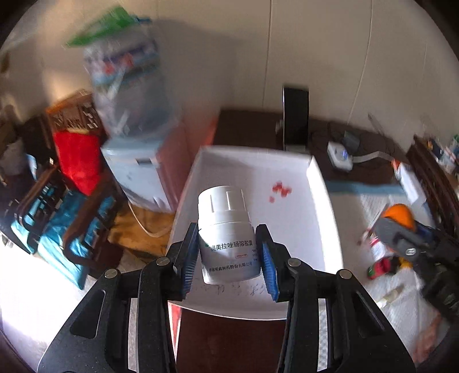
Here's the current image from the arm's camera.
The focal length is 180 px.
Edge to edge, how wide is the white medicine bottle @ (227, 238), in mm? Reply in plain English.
The white medicine bottle @ (227, 238) has a width of 34 mm.
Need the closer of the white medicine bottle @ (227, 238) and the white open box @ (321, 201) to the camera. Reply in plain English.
Out of the white medicine bottle @ (227, 238) and the white open box @ (321, 201), closest to the camera is the white medicine bottle.
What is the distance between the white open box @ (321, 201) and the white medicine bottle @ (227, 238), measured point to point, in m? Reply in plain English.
Between the white open box @ (321, 201) and the white medicine bottle @ (227, 238), the distance is 0.274 m.
